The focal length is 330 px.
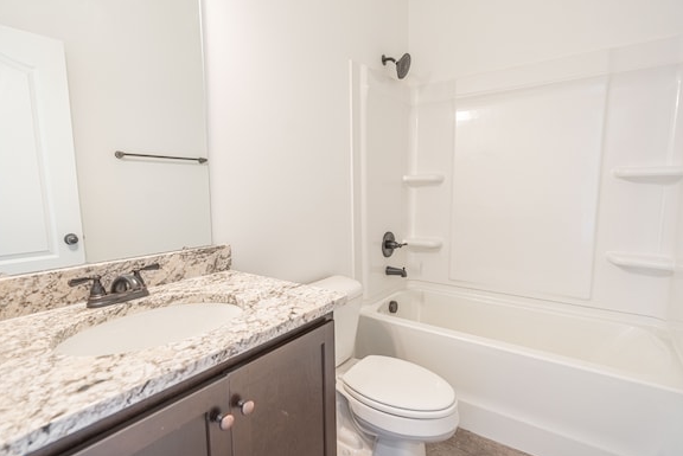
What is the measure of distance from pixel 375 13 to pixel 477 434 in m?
2.37

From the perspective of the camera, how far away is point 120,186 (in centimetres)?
98

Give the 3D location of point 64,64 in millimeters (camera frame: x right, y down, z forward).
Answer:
(-735, -434, 857)

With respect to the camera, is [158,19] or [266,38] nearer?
[158,19]

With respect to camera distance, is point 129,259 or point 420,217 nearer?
point 129,259

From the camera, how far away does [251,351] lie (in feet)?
2.28

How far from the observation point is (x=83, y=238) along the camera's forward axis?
898mm

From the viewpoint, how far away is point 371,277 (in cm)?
199

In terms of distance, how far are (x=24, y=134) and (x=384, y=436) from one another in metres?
1.46

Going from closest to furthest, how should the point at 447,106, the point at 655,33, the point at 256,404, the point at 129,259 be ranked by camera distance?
the point at 256,404 → the point at 129,259 → the point at 655,33 → the point at 447,106

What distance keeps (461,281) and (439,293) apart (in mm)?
176

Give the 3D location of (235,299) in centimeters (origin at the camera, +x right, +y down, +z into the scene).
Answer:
(-30, 20, 92)

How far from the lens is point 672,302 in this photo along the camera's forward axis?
1.59 m

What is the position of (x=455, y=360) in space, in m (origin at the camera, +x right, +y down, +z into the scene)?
(0.57, 0.66, 1.65)

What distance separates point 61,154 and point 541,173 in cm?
220

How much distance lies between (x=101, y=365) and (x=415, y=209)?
2.11 m

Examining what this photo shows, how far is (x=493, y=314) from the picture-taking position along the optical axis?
2.10 metres

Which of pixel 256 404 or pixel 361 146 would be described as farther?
pixel 361 146

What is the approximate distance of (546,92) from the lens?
6.23ft

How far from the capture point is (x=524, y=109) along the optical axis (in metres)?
1.97

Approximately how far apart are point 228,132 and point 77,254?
2.04 feet

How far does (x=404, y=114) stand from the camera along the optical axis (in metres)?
2.25

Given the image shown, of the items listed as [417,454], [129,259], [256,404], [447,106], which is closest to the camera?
[256,404]
